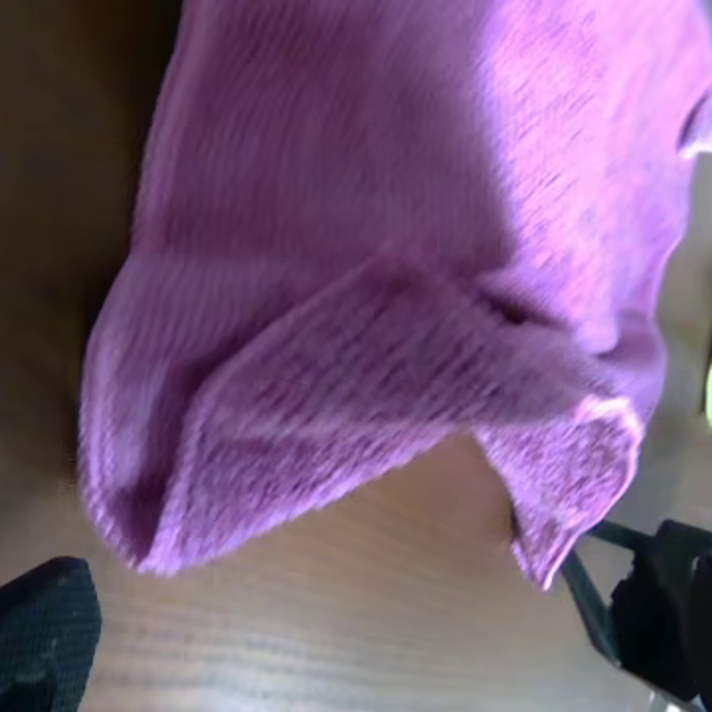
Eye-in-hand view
Query: If the gripper moves 1 centimeter in the direction it points, is it still short of the purple cloth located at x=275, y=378, or not? (Y/N)
Result: Y
Query: How far is the purple cloth laterally from where the fingertips are (cm)?
Result: 1.6 centimeters to the left
